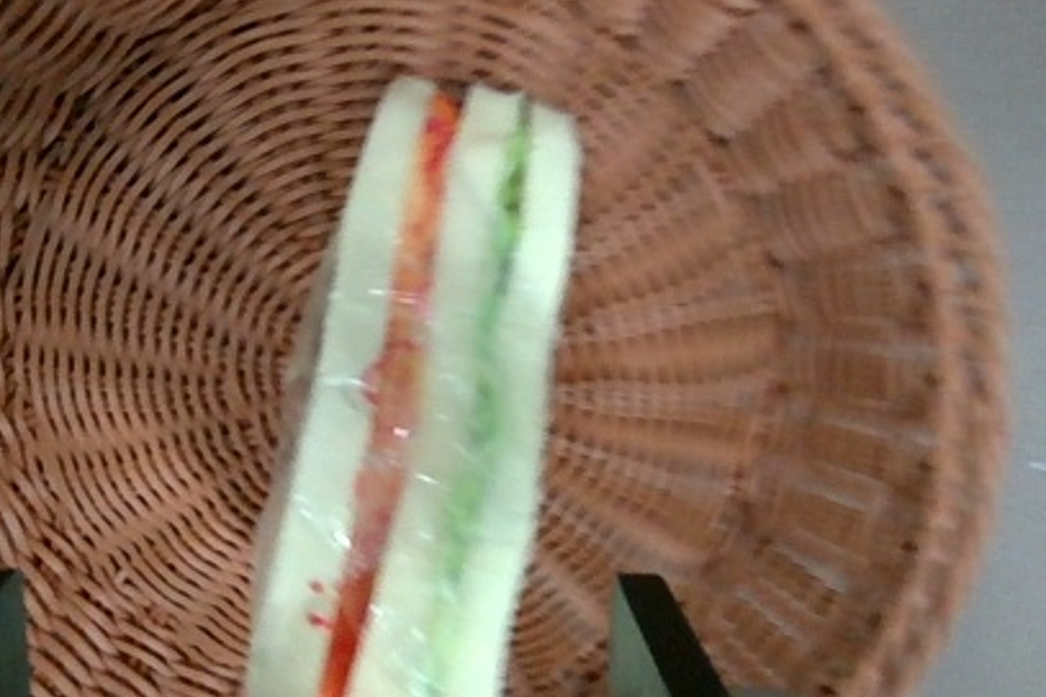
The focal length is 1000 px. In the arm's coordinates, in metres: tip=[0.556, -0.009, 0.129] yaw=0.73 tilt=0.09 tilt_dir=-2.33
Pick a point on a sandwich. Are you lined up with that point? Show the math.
Sandwich: pixel (422, 464)
Going straight down, the gripper lands at: (352, 508)
Error right in the picture ≈ 0.014 m
Error up in the picture ≈ 0.008 m
Picture right, in the arm's axes = (cos(yaw), sin(yaw)) = (cos(0.73), sin(0.73)) = (0.745, 0.667)
Picture up, in the arm's axes = (-sin(yaw), cos(yaw)) = (-0.667, 0.745)
Move = error right × picture right + error up × picture up = 0.014 × (0.745, 0.667) + 0.008 × (-0.667, 0.745) = (0.005, 0.015) m
Target = tip + move = (0.556, -0.009) + (0.005, 0.015) = (0.561, 0.006) m
Length of the move = √(0.005² + 0.015²) = 0.016 m
Lined up (within 0.02 m)? 0.016 < 0.02, so yes
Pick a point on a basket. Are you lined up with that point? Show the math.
Basket: pixel (32, 153)
Going straight down, the gripper lands at: (352, 508)
Error right in the picture ≈ -0.096 m
Error up in the picture ≈ 0.066 m
Picture right, in the arm's axes = (cos(yaw), sin(yaw)) = (cos(0.73), sin(0.73)) = (0.745, 0.667)
Picture up, in the arm's axes = (-sin(yaw), cos(yaw)) = (-0.667, 0.745)
Move = error right × picture right + error up × picture up = -0.096 × (0.745, 0.667) + 0.066 × (-0.667, 0.745) = (-0.116, -0.015) m
Target = tip + move = (0.556, -0.009) + (-0.116, -0.015) = (0.440, -0.024) m
Length of the move = √((-0.116)² + (-0.015)²) = 0.117 m
Lined up (within 0.02 m)? 0.117 ≥ 0.02, so no
